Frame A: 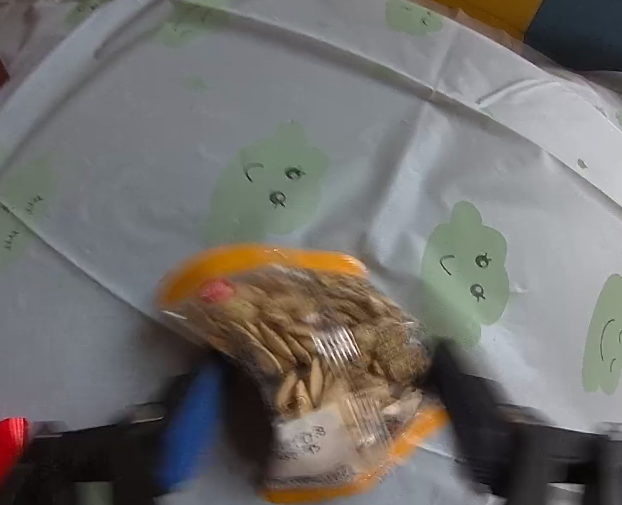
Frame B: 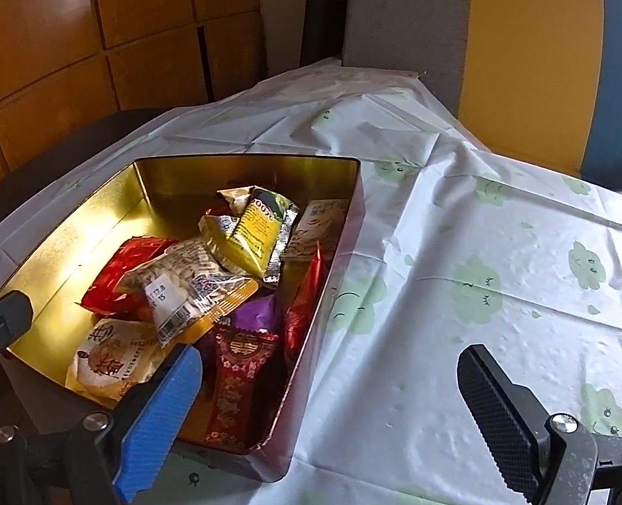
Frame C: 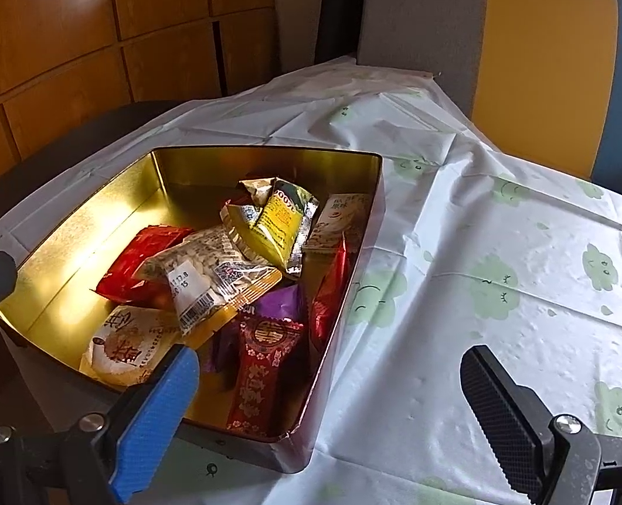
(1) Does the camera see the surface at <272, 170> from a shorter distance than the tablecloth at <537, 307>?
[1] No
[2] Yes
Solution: [1] No
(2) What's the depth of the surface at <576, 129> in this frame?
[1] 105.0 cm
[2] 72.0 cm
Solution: [2] 72.0 cm
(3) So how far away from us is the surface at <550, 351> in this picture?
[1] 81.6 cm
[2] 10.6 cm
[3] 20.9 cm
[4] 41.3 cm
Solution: [3] 20.9 cm
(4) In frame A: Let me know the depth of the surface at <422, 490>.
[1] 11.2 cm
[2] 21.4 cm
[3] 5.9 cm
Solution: [1] 11.2 cm
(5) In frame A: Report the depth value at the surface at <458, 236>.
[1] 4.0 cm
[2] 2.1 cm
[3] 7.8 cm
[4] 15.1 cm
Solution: [4] 15.1 cm
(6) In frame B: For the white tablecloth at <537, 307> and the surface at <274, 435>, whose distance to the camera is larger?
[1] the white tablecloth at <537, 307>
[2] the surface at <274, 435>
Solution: [1] the white tablecloth at <537, 307>
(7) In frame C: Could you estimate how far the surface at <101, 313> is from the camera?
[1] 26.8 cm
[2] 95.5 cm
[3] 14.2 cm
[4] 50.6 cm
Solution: [1] 26.8 cm
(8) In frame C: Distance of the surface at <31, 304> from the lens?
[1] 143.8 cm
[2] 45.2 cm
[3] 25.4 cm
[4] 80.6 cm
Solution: [3] 25.4 cm
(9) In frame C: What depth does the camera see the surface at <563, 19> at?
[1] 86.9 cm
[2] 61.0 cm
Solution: [2] 61.0 cm
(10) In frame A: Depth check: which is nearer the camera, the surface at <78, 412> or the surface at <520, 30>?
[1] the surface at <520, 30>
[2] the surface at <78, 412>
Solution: [2] the surface at <78, 412>
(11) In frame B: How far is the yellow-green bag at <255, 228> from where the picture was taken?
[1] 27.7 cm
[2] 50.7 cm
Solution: [1] 27.7 cm
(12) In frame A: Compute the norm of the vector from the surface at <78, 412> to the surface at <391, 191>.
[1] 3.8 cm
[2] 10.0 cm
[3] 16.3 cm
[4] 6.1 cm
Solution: [3] 16.3 cm
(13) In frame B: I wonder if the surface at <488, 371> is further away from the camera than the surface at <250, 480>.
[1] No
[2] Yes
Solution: [1] No
